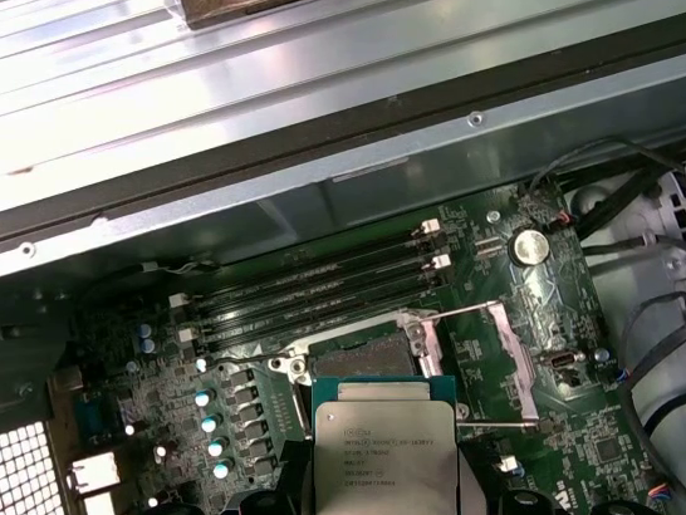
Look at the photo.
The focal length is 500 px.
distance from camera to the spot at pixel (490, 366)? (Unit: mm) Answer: 283 mm
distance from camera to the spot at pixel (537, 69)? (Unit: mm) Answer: 145 mm
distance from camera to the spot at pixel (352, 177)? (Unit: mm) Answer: 178 mm
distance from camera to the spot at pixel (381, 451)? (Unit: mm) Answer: 144 mm
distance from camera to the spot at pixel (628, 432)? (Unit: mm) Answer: 275 mm
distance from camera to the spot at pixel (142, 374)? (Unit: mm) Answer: 292 mm
